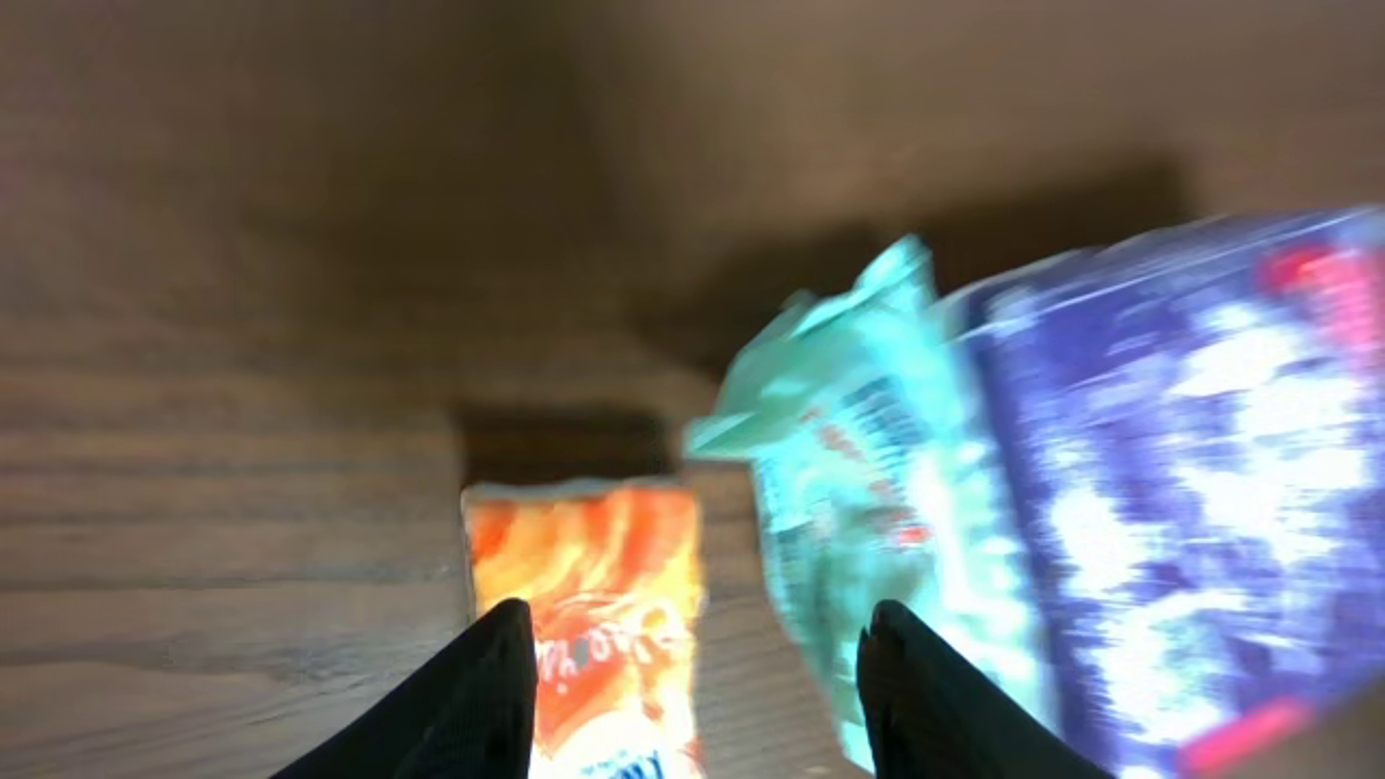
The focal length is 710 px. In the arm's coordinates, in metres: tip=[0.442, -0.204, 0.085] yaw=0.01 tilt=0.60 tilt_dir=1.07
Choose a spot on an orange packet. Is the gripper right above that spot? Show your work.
Orange packet: pixel (585, 544)
Spot straight below the gripper: (605, 562)
Offset right in the picture: about -0.005 m
Offset up in the picture: about 0.004 m
Picture right, in the arm's axes = (cos(yaw), sin(yaw)) = (cos(0.01), sin(0.01)) = (1.000, 0.010)
Picture up, in the arm's axes = (-sin(yaw), cos(yaw)) = (-0.010, 1.000)
Move = offset right * picture right + offset up * picture up = -0.005 * (1.000, 0.010) + 0.004 * (-0.010, 1.000) = (-0.005, 0.004) m
Target = tip + move = (0.442, -0.204) + (-0.005, 0.004) = (0.437, -0.200) m
Distance to move = sqrt((-0.005)^2 + 0.004^2) = 0.006 m
Lined up (within 0.02 m)? 0.006 < 0.02, so yes
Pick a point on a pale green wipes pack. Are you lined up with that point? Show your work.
Pale green wipes pack: pixel (849, 418)
Spot straight below the gripper: (605, 562)
Offset right in the picture: about 0.049 m
Offset up in the picture: about 0.032 m
Picture right, in the arm's axes = (cos(yaw), sin(yaw)) = (cos(0.01), sin(0.01)) = (1.000, 0.010)
Picture up, in the arm's axes = (-sin(yaw), cos(yaw)) = (-0.010, 1.000)
Move = offset right * picture right + offset up * picture up = 0.049 * (1.000, 0.010) + 0.032 * (-0.010, 1.000) = (0.049, 0.032) m
Target = tip + move = (0.442, -0.204) + (0.049, 0.032) = (0.491, -0.172) m
Distance to move = sqrt(0.049^2 + 0.032^2) = 0.059 m
Lined up (within 0.02 m)? 0.059 >= 0.02, so no
